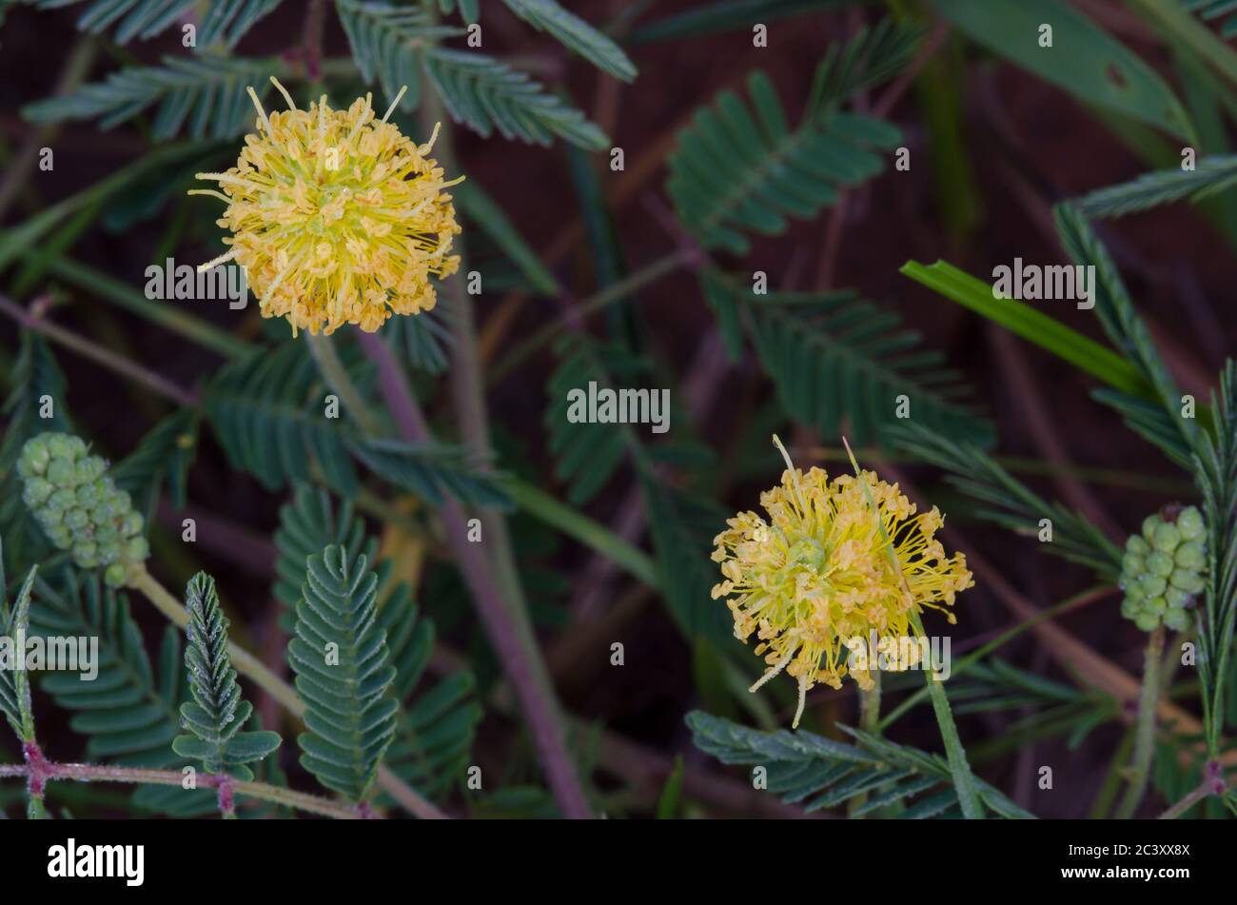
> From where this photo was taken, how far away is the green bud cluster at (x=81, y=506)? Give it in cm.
17.2 centimeters
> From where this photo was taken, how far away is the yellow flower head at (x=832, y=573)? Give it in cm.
16.2 centimeters
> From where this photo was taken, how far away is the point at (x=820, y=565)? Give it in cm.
16.2 centimeters
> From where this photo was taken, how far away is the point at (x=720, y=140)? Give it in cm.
22.1 centimeters
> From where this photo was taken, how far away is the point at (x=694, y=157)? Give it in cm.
22.1 centimeters
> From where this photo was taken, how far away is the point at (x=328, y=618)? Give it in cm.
16.9 centimeters
